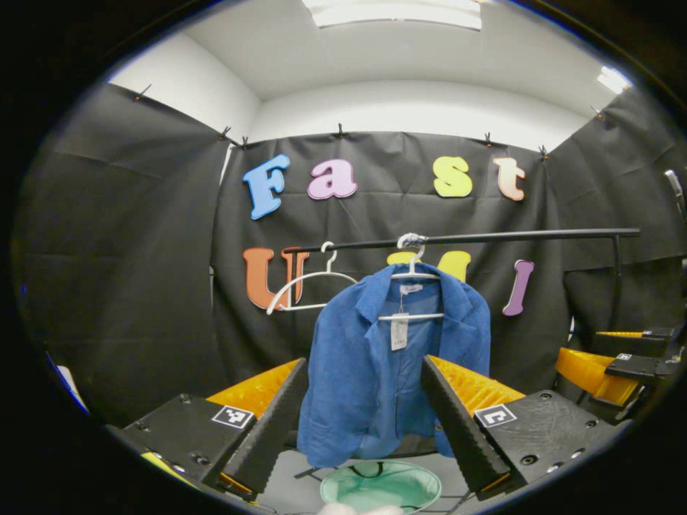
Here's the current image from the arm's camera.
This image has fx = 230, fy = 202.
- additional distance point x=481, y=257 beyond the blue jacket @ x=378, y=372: 41.4 cm
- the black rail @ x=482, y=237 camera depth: 34.0 cm
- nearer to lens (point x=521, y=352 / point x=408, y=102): point x=521, y=352
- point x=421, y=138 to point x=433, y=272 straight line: 87.3 cm
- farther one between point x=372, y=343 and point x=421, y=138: point x=421, y=138
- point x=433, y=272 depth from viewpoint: 42.5 cm
